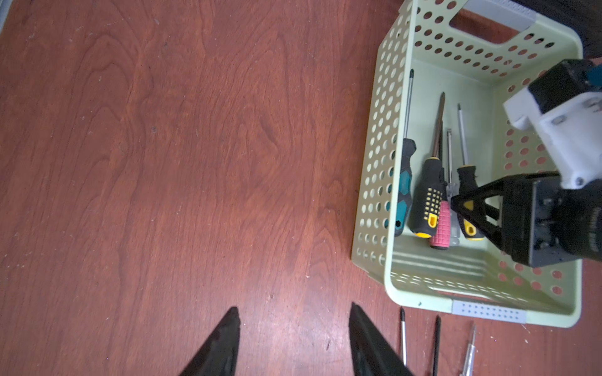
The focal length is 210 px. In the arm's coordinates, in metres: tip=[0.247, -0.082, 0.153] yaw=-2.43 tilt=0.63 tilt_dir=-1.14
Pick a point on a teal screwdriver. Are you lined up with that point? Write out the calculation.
Teal screwdriver: pixel (408, 146)
Spot straight below the gripper: (272, 256)
Gap right in the image ≈ 0.155 m
Gap up in the image ≈ 0.117 m
Image right, in the arm's axes = (cos(yaw), sin(yaw)) = (cos(-2.43), sin(-2.43)) = (-0.757, -0.653)
Image up, in the arm's axes = (-sin(yaw), cos(yaw)) = (0.653, -0.757)
Move = gap right × image right + gap up × image up = 0.155 × (-0.757, -0.653) + 0.117 × (0.653, -0.757) = (-0.041, -0.190) m
Goal = tip + move = (0.247, -0.082) + (-0.041, -0.190) = (0.206, -0.272) m
Length of the move = √((-0.041)² + (-0.190)²) = 0.194 m
Lined up (within 0.02 m)? 0.194 ≥ 0.02, so no
